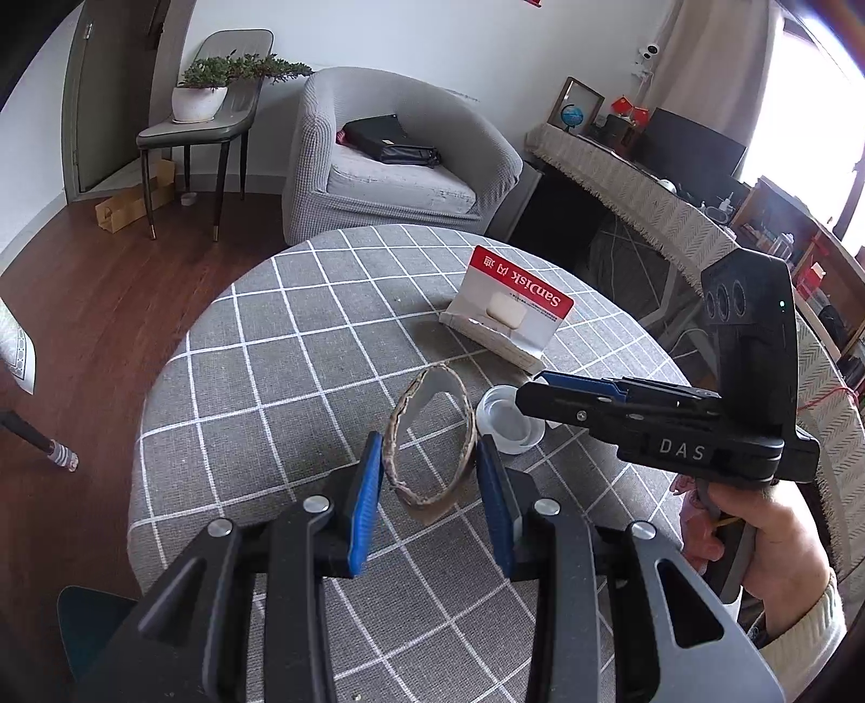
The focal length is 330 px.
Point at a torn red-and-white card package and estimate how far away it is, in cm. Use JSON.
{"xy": [508, 309], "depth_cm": 22.4}
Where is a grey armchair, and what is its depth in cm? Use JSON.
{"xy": [405, 186], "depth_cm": 87.5}
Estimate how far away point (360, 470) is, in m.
0.097
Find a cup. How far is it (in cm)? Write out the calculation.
Location: (508, 425)
Edge pixels: (484, 394), (530, 449)
Apparent size = sqrt((530 - 484)**2 + (449 - 394)**2) = 72 px
True size ~ 4.1 cm
Depth = focal length * true size / apparent size = 330 * 4.1 / 72 = 18.8 cm
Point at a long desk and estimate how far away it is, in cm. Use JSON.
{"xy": [638, 190], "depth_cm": 82.0}
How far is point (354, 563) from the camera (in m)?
0.065
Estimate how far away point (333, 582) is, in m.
0.103
